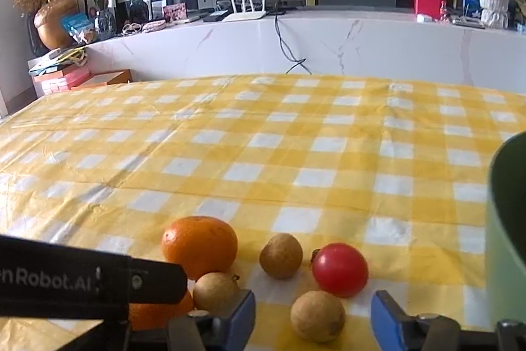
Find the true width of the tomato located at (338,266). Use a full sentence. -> In reality, the tomato located at (338,266) is 1 in wide.
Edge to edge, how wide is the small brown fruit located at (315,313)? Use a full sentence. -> The real width of the small brown fruit located at (315,313) is roughly 1 in.
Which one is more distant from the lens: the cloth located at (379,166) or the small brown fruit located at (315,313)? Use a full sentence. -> Given the cloth located at (379,166) and the small brown fruit located at (315,313), the farther one from the lens is the cloth.
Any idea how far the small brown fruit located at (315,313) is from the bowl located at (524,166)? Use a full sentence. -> distance from the small brown fruit located at (315,313) to the bowl located at (524,166) is roughly 5 in
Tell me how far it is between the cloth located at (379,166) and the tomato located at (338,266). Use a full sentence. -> Going straight from the cloth located at (379,166) to the tomato located at (338,266) covers 5 in.
